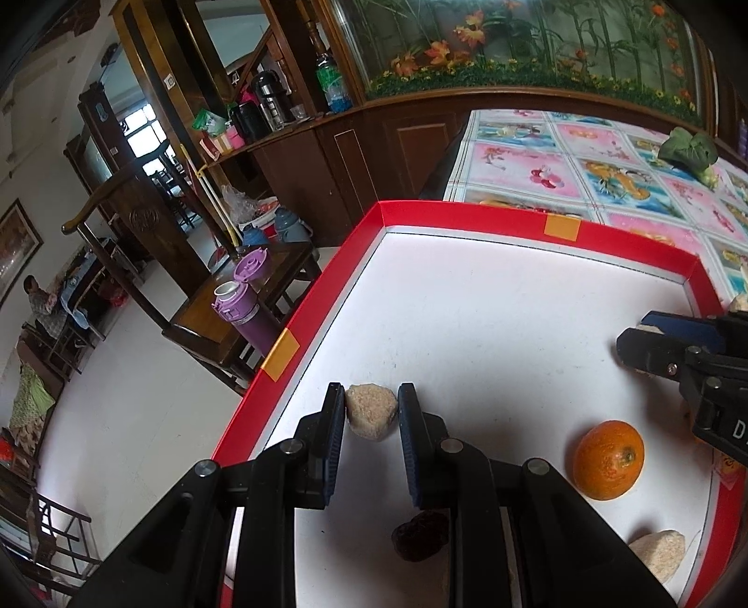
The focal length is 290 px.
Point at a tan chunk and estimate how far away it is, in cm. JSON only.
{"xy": [372, 412], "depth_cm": 11.7}
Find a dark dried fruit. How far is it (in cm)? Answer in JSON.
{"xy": [421, 536], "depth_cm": 7.9}
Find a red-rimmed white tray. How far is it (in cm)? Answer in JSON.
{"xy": [468, 220], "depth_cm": 18.7}
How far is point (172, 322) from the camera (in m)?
0.779
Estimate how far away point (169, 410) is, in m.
1.204
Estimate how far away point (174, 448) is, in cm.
104.3
